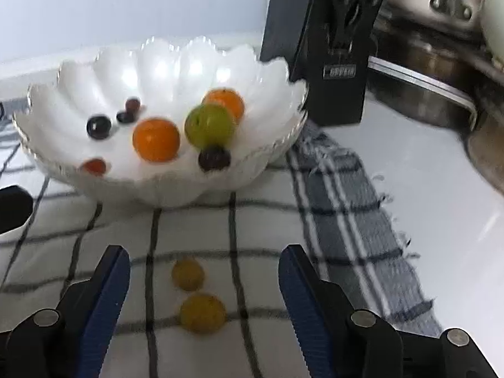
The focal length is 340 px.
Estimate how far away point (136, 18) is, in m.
0.46
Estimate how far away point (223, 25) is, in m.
0.49
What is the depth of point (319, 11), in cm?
30.9
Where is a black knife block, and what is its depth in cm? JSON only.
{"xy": [299, 26], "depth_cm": 33.4}
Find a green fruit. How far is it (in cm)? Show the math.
Location: (210, 124)
Edges: (184, 130), (233, 122)
Size in the image = sqrt((233 - 184)^2 + (130 - 122)^2) = 50 px
Physical size ≈ 4.7 cm
Distance from the camera = focal length * physical size / size in the image = 340 * 4.7 / 50 = 32.0 cm
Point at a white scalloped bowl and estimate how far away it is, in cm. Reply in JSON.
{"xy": [169, 78], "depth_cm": 43.2}
